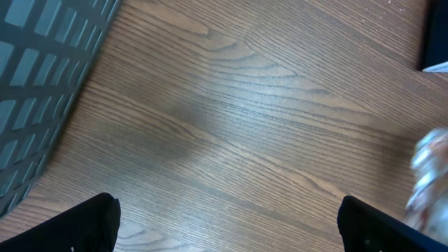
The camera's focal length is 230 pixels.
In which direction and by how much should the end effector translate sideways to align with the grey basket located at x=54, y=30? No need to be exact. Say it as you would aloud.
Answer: Left: twelve centimetres
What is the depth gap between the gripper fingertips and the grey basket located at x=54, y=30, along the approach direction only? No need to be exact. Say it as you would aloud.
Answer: Ten centimetres
